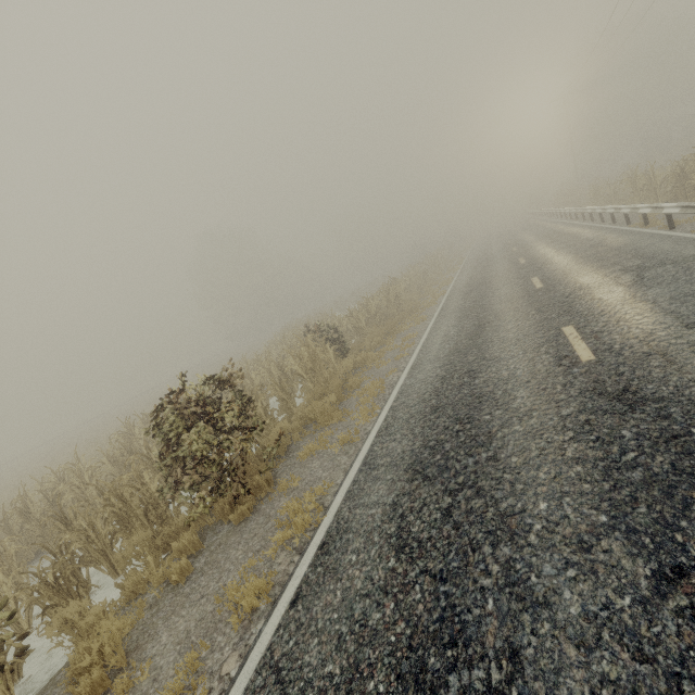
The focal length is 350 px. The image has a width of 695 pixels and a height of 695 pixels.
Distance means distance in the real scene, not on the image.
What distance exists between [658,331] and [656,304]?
124 cm

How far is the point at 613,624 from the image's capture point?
2.17m

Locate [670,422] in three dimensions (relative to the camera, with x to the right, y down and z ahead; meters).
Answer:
(3.20, 0.75, 3.45)

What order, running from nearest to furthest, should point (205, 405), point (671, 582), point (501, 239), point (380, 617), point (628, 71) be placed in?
point (671, 582) → point (380, 617) → point (205, 405) → point (501, 239) → point (628, 71)

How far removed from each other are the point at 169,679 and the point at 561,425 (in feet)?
16.7

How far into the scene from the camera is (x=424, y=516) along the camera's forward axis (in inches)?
150

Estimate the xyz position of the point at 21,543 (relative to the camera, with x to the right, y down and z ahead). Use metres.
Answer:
(-8.67, 5.21, 9.23)

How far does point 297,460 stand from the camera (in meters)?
7.21

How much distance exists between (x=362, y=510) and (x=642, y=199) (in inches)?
759

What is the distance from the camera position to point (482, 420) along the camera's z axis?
5.02 meters

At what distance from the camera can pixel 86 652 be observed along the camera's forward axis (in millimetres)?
4234

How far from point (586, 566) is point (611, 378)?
289 centimetres

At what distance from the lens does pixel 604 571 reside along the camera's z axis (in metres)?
2.47

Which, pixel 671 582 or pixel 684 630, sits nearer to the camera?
pixel 684 630

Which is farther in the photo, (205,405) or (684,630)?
(205,405)

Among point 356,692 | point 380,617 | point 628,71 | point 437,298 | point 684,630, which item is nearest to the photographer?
point 684,630

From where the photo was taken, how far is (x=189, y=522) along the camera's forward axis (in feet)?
19.9

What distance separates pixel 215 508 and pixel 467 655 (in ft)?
16.0

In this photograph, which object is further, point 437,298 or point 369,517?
point 437,298
